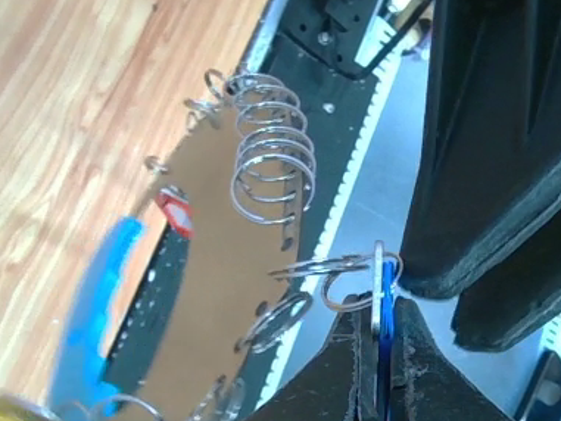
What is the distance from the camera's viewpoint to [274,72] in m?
0.494

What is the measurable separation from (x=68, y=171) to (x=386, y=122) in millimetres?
270

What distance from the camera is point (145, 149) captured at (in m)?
0.441

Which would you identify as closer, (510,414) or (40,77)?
(40,77)

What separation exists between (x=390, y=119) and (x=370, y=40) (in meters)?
0.070

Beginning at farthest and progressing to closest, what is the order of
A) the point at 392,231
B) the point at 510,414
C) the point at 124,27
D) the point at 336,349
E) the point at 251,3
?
the point at 510,414 > the point at 392,231 > the point at 251,3 > the point at 124,27 > the point at 336,349

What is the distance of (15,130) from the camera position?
0.399m

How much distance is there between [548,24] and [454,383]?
0.254 ft

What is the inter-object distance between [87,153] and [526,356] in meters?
0.517

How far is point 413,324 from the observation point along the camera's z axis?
12.0 cm

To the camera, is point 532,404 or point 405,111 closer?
point 405,111

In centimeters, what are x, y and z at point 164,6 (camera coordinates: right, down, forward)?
(-7.5, -13.6, 44.9)

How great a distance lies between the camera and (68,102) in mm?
415

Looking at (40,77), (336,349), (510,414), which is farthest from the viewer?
(510,414)

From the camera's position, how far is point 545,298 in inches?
5.05

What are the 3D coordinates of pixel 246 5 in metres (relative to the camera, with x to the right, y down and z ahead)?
(-0.023, -0.151, 0.486)

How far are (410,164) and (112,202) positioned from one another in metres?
0.270

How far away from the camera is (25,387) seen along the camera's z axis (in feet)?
1.312

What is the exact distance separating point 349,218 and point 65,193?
0.735ft

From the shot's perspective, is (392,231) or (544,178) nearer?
(544,178)

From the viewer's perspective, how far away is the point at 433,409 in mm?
81

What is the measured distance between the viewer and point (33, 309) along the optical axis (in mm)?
404

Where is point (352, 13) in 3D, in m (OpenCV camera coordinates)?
(0.061, -0.162, 0.527)
